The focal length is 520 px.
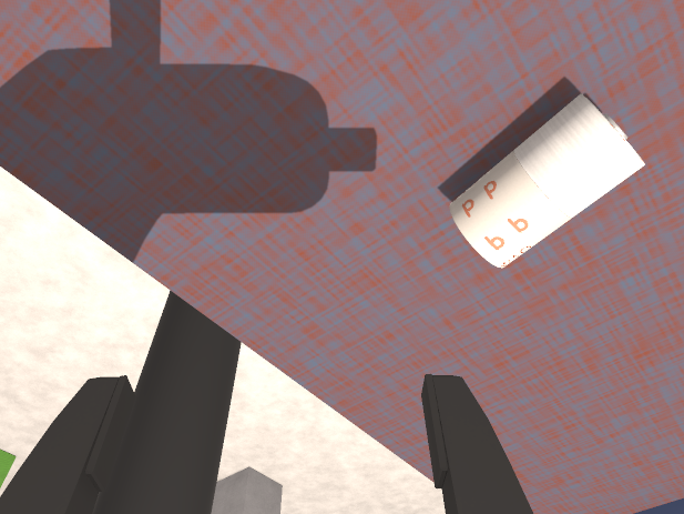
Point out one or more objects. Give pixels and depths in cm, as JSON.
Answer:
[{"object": "battery", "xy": [544, 182], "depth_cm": 17.9}]

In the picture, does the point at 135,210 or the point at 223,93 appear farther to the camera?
the point at 135,210

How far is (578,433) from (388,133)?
244 millimetres

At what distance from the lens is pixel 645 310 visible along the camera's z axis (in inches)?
10.31

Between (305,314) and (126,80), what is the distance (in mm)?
131

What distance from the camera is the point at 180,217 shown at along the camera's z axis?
0.222 metres

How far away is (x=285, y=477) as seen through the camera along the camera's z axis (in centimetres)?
187.5

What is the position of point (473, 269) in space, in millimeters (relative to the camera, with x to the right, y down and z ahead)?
(61, 6, 243)

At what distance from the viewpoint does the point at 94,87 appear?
186mm

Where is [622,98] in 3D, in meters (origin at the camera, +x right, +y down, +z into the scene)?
(0.103, -0.058, 0.192)

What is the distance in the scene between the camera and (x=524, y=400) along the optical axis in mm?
307

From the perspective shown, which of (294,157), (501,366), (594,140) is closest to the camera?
(594,140)

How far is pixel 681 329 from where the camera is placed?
27.1 centimetres

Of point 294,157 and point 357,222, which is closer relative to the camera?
point 294,157

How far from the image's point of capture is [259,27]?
0.174 m

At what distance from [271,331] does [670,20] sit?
209 millimetres

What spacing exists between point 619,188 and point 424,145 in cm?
8.5

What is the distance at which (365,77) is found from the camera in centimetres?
18.5
